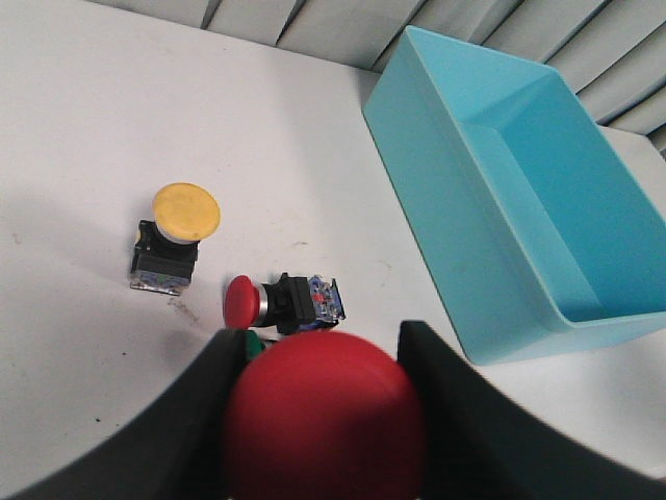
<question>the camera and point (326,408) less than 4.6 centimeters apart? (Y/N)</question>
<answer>N</answer>
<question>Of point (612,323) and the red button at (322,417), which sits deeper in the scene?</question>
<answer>point (612,323)</answer>
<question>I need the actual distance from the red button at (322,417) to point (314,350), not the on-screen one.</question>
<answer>1.2 centimeters</answer>
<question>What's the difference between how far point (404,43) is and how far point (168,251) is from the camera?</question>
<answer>17.3 centimeters</answer>
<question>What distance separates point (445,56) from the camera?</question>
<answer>50.2 centimeters</answer>
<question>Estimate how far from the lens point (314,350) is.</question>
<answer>9.7 centimeters</answer>
